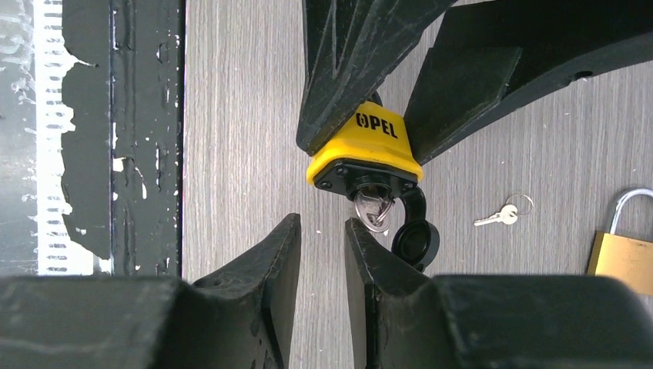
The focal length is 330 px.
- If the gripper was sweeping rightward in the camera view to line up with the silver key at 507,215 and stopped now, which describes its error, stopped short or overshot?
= stopped short
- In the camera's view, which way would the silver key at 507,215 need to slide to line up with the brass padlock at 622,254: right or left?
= right
